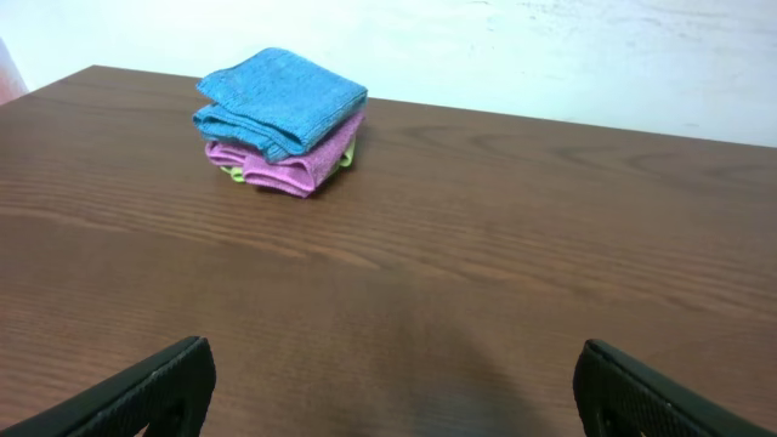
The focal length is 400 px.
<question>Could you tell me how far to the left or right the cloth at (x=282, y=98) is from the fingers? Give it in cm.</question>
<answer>10.5 centimeters left</answer>
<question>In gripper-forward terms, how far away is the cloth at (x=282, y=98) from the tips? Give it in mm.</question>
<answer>317 millimeters</answer>
